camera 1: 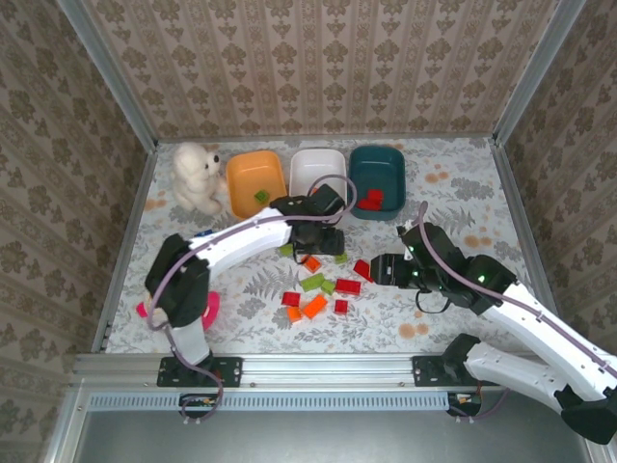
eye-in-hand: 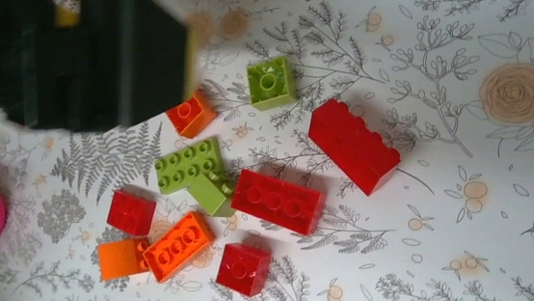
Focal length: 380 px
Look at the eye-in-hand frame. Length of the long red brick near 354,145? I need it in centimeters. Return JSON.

{"value_cm": 6.6}

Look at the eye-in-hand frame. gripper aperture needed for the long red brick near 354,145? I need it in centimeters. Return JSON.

{"value_cm": 3.4}

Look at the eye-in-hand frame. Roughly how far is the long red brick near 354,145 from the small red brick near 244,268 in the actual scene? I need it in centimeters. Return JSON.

{"value_cm": 11.9}

